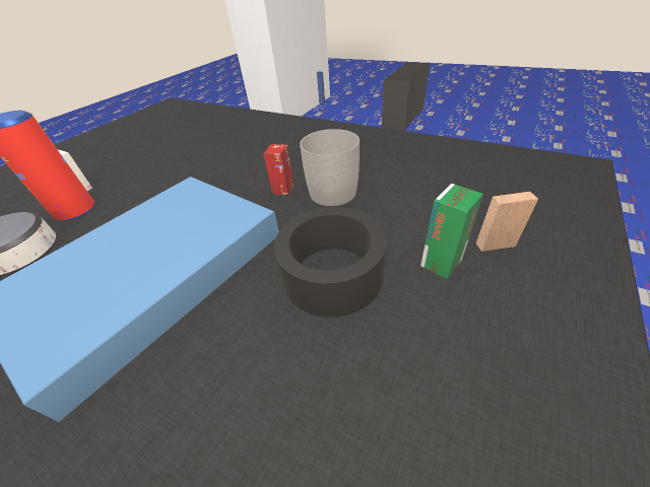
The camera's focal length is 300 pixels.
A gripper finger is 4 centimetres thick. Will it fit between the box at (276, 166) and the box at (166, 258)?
yes
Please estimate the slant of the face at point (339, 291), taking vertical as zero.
around 0 degrees
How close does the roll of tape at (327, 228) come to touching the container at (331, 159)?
around 6 centimetres
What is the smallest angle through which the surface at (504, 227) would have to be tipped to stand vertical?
around 0 degrees
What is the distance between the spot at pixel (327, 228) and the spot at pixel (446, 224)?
around 12 centimetres
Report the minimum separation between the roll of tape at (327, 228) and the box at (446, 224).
around 4 centimetres
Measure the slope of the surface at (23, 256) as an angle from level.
around 90 degrees
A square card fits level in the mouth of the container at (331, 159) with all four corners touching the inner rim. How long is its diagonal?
around 7 centimetres
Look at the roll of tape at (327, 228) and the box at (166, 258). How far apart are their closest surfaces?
around 4 centimetres
